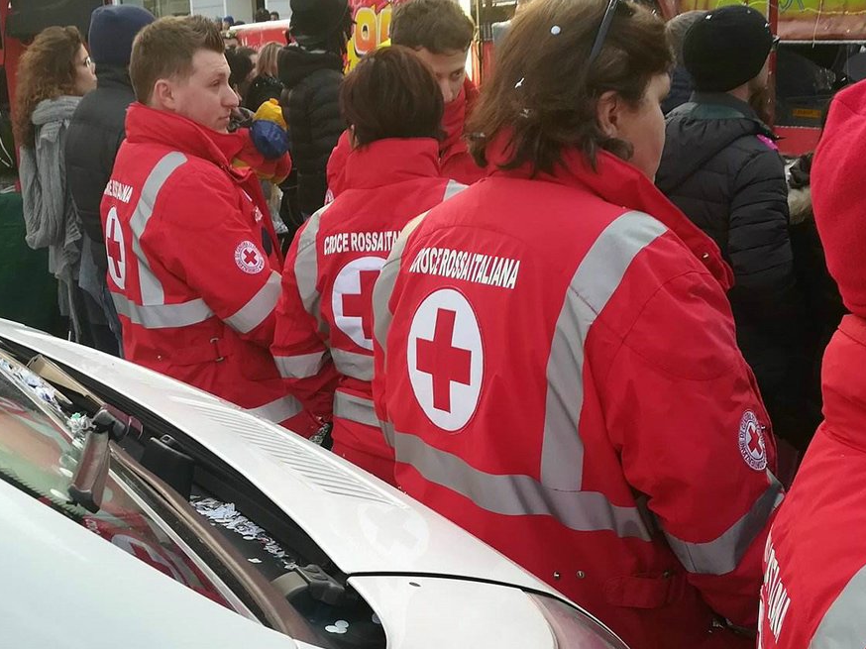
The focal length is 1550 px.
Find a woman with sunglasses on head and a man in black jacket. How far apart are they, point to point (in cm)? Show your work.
Woman with sunglasses on head: pixel (590, 361), depth ≈ 205.8 cm
Man in black jacket: pixel (741, 202), depth ≈ 313.4 cm
Offset in the image plane ≈ 59.4 cm
Depth offset = 313.4 - 205.8 = 107.6 cm
Straight-line distance = sqrt(offset in the image plane^2 + depth offset^2) = sqrt(59.4^2 + 107.6^2) = 122.9 cm
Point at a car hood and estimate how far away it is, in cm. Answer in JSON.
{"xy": [293, 475], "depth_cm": 195.2}
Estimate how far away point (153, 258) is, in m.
3.15
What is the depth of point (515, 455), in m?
2.15
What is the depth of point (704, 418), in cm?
202.0
